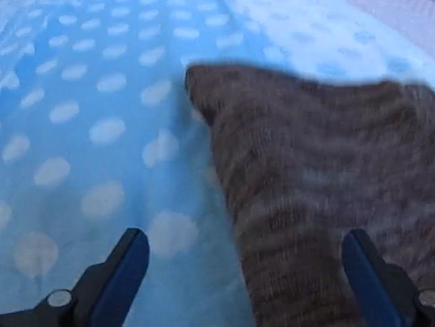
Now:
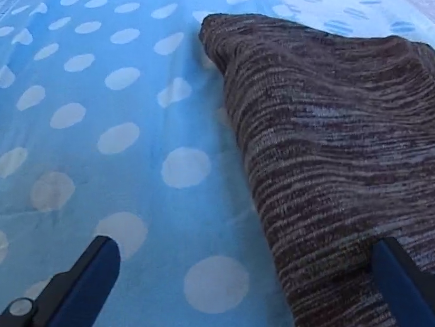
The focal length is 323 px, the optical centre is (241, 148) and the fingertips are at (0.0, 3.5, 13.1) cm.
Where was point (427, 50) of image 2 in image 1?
[423, 92]
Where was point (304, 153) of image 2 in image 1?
[291, 224]
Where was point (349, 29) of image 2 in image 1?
[343, 71]
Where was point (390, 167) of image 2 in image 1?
[380, 234]
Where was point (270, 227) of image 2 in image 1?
[257, 306]
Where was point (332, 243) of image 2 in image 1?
out of view
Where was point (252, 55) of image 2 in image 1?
[236, 108]
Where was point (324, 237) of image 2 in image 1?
[312, 322]
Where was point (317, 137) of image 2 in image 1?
[306, 200]
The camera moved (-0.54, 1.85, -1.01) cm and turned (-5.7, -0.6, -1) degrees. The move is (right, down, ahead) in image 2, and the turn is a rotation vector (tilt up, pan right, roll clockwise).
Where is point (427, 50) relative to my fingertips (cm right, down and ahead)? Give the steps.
Same point in image 1: (423, 92)
Lens distortion: too large to triangulate
Estimated depth: about 24.1 cm
Right of the camera: about 16.3 cm
Down from the camera: about -8.6 cm
Offset = (right, down, depth) - fingertips = (16.3, -8.6, 24.1) - (0.0, 3.5, 13.1) = (16.3, -12.1, 11.0) cm
If I closed now, would that point be between the fingertips? no
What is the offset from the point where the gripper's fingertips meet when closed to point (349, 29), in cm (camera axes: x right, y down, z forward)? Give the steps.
Same point in image 1: (343, 71)
Lens distortion: too large to triangulate
Estimated depth: about 31.2 cm
Right of the camera: about 11.4 cm
Down from the camera: about -12.5 cm
Offset = (right, down, depth) - fingertips = (11.4, -12.5, 31.2) - (0.0, 3.5, 13.1) = (11.4, -16.0, 18.1) cm
If I closed now, would that point be between the fingertips? no
